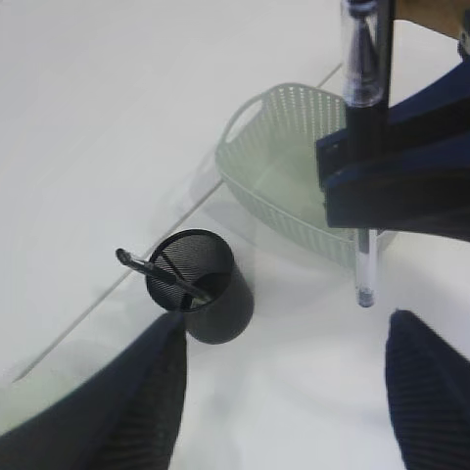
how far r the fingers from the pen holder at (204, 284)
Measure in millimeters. Approximately 419 mm.
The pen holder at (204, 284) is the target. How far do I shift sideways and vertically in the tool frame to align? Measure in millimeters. Left by 86 mm, down by 184 mm.
